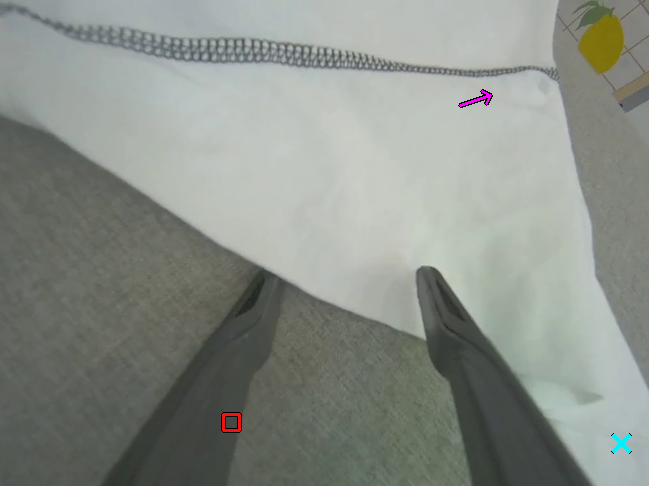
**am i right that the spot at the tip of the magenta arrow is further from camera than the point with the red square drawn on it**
yes

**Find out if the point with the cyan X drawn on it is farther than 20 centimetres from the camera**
no

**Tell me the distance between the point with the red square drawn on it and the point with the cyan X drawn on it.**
14.2 centimetres

